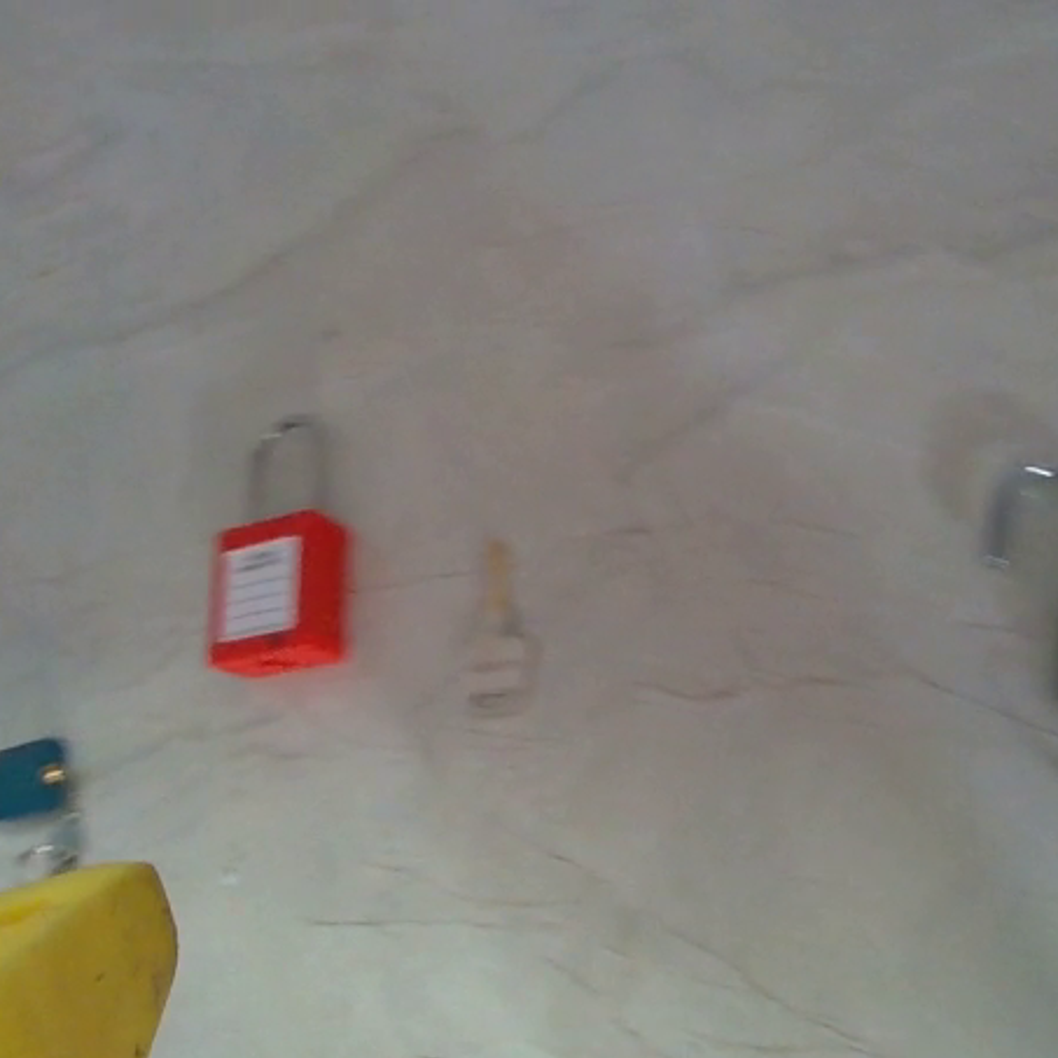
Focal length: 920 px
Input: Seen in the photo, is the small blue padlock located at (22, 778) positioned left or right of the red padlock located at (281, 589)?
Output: left
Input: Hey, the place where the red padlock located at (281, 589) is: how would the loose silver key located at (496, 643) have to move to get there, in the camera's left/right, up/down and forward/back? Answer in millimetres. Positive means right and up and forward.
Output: [-66, 15, 10]
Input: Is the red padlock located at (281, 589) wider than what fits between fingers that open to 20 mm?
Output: Yes.
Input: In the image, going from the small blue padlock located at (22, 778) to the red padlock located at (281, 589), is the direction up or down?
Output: up
